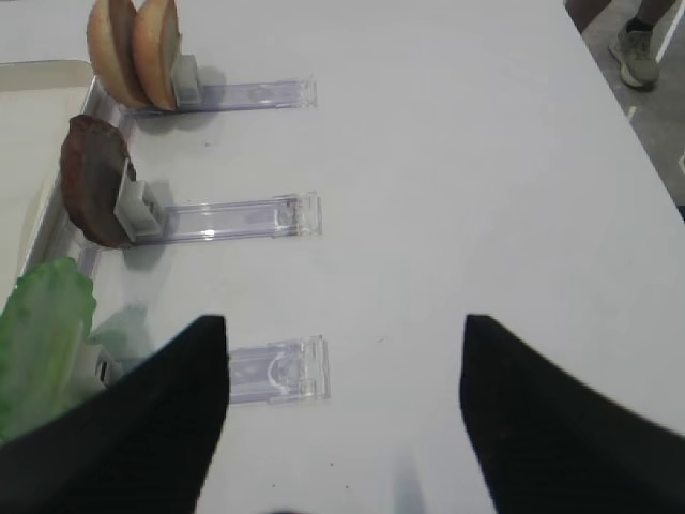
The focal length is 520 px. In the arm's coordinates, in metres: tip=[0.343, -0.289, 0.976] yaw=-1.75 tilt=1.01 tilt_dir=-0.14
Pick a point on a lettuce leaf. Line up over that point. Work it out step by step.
Lettuce leaf: pixel (44, 333)
Where the gripper would land: (360, 509)
Error right in the picture ≈ -0.159 m
Error up in the picture ≈ 0.070 m
Picture right, in the arm's axes = (cos(yaw), sin(yaw)) = (cos(-1.75), sin(-1.75)) = (-0.178, -0.984)
Picture up, in the arm's axes = (-sin(yaw), cos(yaw)) = (0.984, -0.178)
Move = error right × picture right + error up × picture up = -0.159 × (-0.178, -0.984) + 0.070 × (0.984, -0.178) = (0.097, 0.144) m
Target = tip + move = (0.343, -0.289) + (0.097, 0.144) = (0.440, -0.145) m
Length of the move = √(0.097² + 0.144²) = 0.174 m
Lined up already (within 0.02 m)? 0.174 ≥ 0.02, so no
